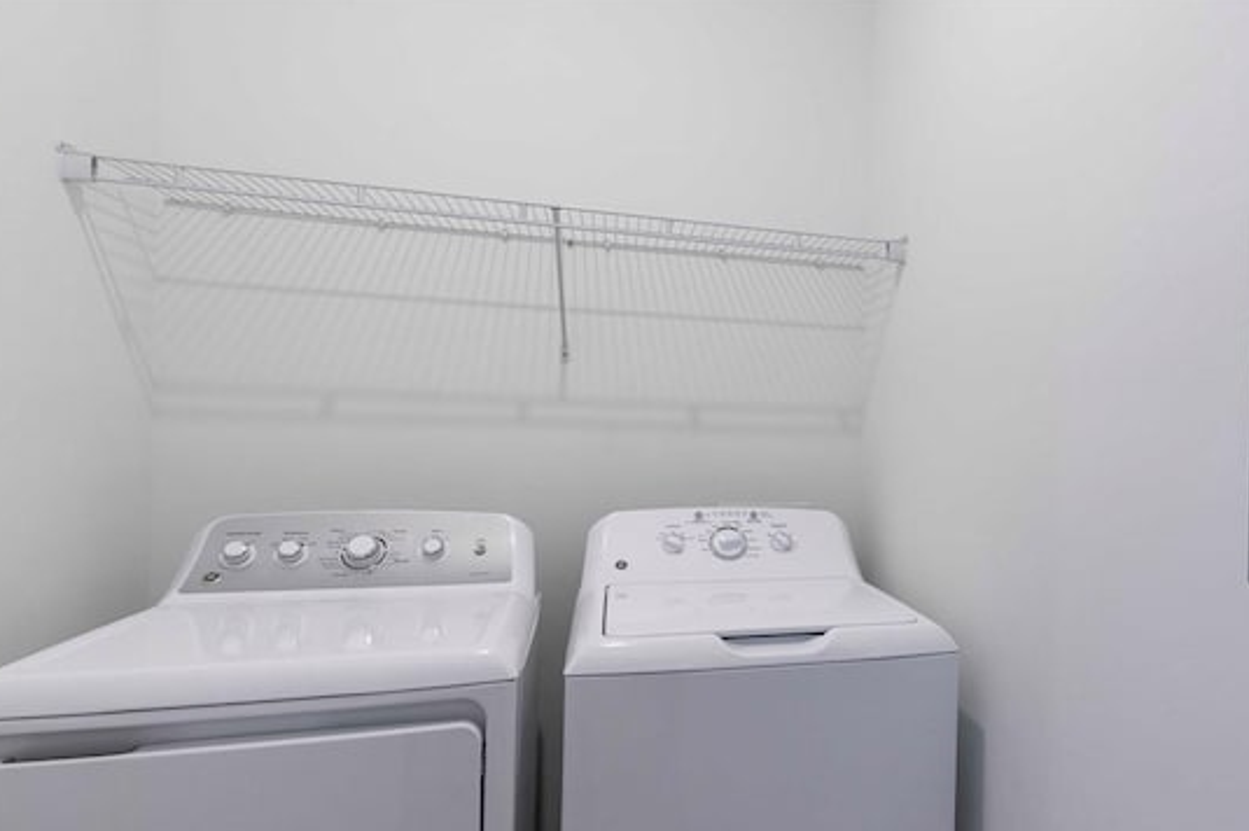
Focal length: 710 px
The spot at (73, 701) and the wire shelf at (472, 302): which is further from the camera?
wire shelf at (472, 302)

Kindly provide the distance between the dryer control panel at (351, 552) and the shelf wire rod at (561, 281). In feet, please. Leave out the unit.
2.4

How much distance separates the camera from the spot at (45, 783)? In feet, please. Leave out the unit.
2.8

Checking: how far is the shelf wire rod from my camera right now? In feet, please. Leave out the unit.
5.3

